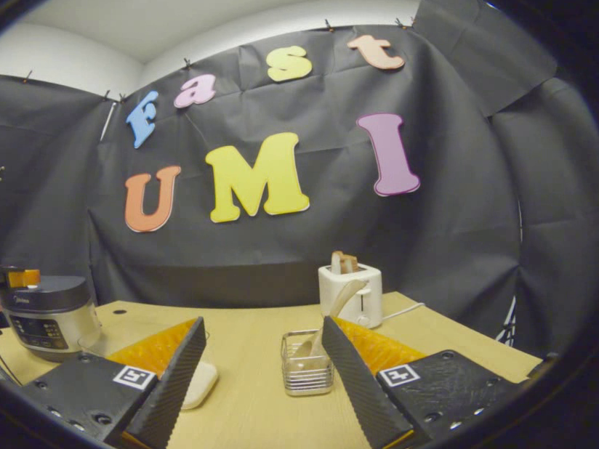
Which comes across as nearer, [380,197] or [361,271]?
[361,271]

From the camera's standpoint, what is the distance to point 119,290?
878 mm

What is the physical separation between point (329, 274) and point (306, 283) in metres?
0.196

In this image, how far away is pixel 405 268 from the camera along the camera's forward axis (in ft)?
2.328

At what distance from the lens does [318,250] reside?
75.1 centimetres

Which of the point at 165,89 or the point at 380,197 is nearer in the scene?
the point at 380,197

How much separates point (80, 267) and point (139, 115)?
1040 mm

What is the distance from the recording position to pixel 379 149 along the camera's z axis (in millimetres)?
721

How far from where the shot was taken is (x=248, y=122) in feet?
2.780

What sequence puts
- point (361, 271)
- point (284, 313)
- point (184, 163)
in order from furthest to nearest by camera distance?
point (184, 163) > point (284, 313) > point (361, 271)

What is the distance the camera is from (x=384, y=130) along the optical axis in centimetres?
72.0

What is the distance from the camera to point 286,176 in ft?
2.579

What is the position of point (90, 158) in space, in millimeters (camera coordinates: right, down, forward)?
(-1188, -475, 944)

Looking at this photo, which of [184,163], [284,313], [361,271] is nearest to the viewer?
[361,271]

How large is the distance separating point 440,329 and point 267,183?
716 millimetres

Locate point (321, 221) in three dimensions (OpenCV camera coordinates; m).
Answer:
(0.071, -0.011, 0.747)

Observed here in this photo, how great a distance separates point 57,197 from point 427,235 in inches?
64.13

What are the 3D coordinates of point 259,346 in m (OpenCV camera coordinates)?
(-0.082, 0.317, 0.479)

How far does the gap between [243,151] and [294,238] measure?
41.1cm

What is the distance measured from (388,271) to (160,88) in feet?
5.066

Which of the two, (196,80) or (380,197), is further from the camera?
(196,80)

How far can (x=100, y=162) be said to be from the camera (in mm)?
989

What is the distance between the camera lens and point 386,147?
2.349ft
